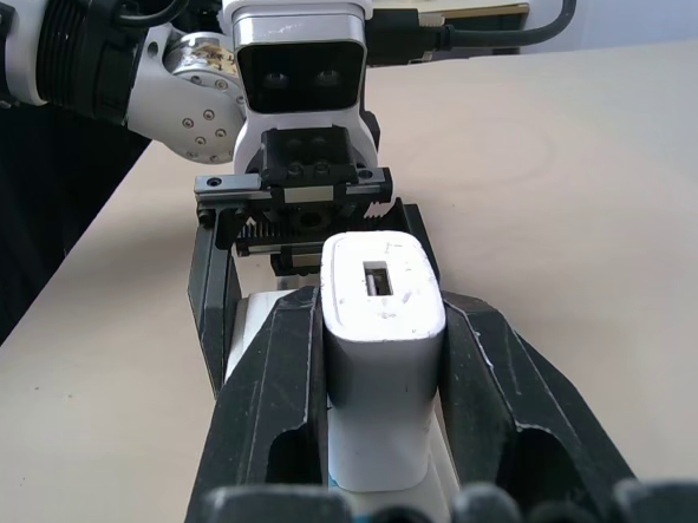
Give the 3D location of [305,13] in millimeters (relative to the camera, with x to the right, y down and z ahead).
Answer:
(-12, -71, 132)

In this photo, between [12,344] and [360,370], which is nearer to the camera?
[360,370]

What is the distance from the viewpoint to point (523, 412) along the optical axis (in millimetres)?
61

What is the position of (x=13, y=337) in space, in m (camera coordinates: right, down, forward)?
(-0.161, 0.036, 0.219)

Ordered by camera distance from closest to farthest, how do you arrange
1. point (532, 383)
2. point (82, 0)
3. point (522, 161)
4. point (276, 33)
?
point (532, 383)
point (276, 33)
point (82, 0)
point (522, 161)

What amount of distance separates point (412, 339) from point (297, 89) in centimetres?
10.4

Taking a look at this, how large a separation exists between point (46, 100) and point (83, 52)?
34 millimetres

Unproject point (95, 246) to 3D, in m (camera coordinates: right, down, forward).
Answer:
(-0.158, -0.010, 0.285)

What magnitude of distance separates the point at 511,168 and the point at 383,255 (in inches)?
11.24

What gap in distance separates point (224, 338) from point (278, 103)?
0.080 meters

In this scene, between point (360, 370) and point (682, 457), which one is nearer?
point (360, 370)

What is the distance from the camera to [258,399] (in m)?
0.062

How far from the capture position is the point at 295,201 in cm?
16.7

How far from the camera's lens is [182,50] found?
0.221 meters

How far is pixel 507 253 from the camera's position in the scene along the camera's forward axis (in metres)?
0.258

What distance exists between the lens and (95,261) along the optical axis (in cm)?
27.2

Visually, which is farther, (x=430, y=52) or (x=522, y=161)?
(x=522, y=161)

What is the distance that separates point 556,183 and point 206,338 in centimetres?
27.8

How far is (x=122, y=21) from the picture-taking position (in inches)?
7.84

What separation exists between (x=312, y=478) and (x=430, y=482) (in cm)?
5.6

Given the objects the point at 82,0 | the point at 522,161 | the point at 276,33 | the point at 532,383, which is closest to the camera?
the point at 532,383

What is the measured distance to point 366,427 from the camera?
0.302ft

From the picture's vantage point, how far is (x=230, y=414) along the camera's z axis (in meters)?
0.061
